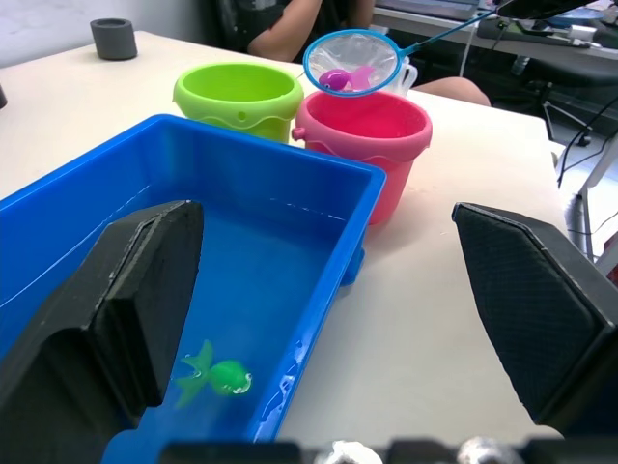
[INFO] point x=184, y=99 depth from viewpoint (inches): 13.3
[INFO] shallower of point x=115, y=394 and point x=503, y=198: point x=115, y=394
[INFO] sensor-to-point x=348, y=422 distance (inches): 8.5
[INFO] 3D dist point x=503, y=198 to point x=184, y=99 (inches): 13.8
[INFO] distance from camera to point x=557, y=299 (inches): 2.4
